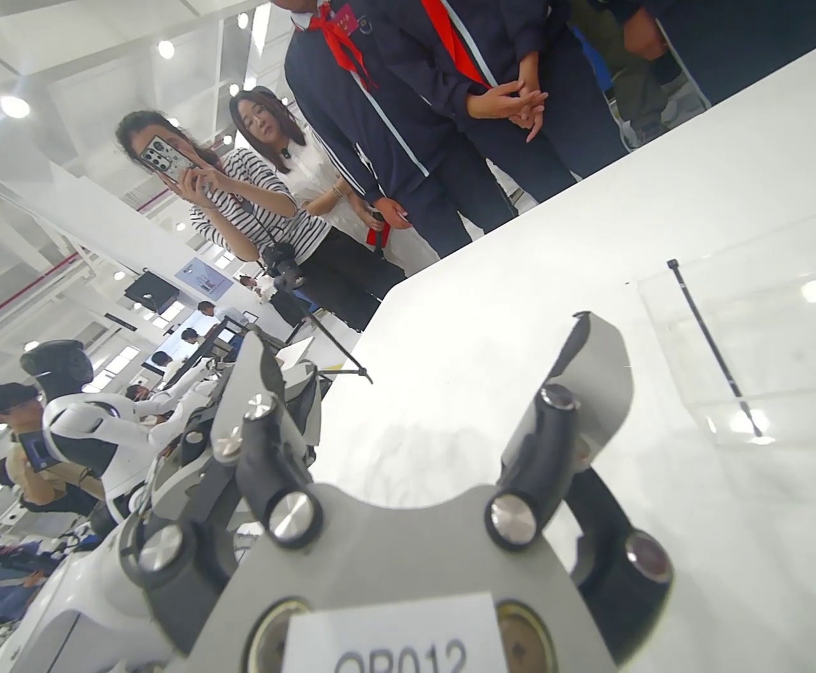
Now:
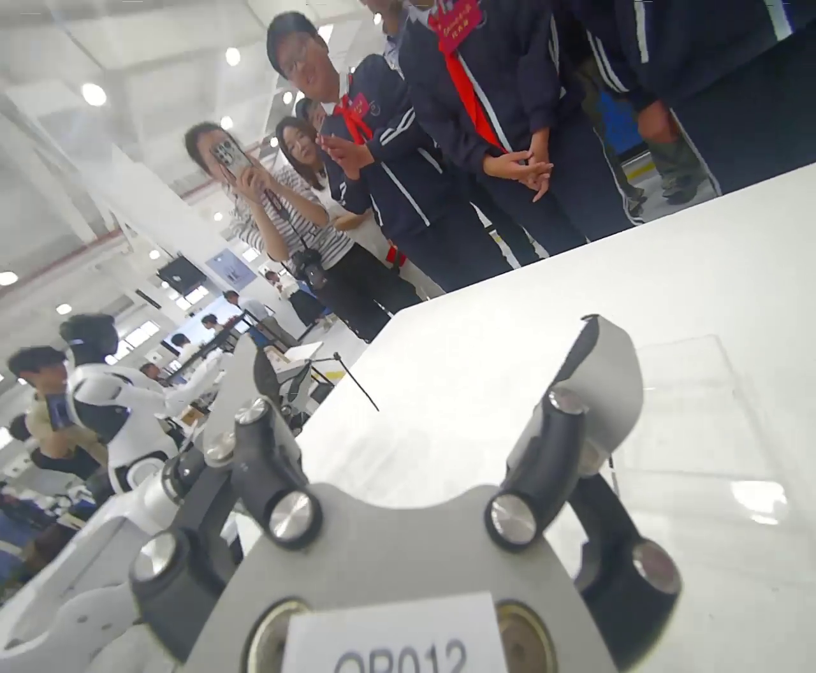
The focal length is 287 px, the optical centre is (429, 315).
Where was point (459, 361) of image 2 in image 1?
[466, 328]
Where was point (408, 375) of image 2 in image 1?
[410, 354]
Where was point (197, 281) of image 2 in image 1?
[170, 296]
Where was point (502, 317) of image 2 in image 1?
[506, 274]
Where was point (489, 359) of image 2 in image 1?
[501, 320]
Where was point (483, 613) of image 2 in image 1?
on the gripper
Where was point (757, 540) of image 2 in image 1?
out of view
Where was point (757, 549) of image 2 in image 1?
out of view
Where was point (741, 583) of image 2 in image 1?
out of view
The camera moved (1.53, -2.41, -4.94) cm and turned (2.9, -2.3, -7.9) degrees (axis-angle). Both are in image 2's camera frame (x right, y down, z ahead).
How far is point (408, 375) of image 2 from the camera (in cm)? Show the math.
In image 1: (410, 354)
Lens distortion: small
Corrected for the turn = (410, 354) rotated by (-2.9, 2.3, 7.9) degrees = (415, 367)
Disparity in y = 367 - 375 = -8 px, too small to triangulate
Estimated depth ≈ 49.4 cm
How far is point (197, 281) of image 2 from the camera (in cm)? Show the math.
In image 1: (170, 296)
Lens distortion: small
Corrected for the turn = (170, 296) rotated by (-2.9, 2.3, 7.9) degrees = (195, 278)
Disparity in y = 278 - 281 = -3 px, too small to triangulate
Estimated depth ≈ 344.4 cm
